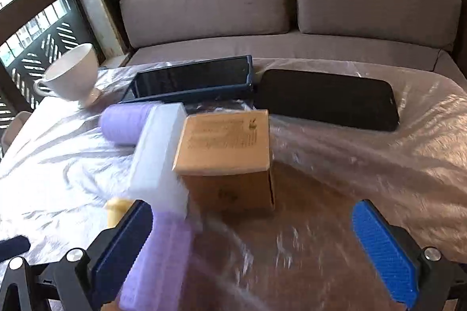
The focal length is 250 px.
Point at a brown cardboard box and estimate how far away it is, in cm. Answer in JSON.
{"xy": [227, 155], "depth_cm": 13.9}
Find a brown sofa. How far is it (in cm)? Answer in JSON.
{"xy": [286, 4], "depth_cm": 104.8}
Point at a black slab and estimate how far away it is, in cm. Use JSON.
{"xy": [326, 103], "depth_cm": 22.6}
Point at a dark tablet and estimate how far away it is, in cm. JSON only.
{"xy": [195, 82], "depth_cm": 26.1}
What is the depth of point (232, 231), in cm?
16.2
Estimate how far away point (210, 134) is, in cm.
15.1
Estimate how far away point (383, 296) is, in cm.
11.9
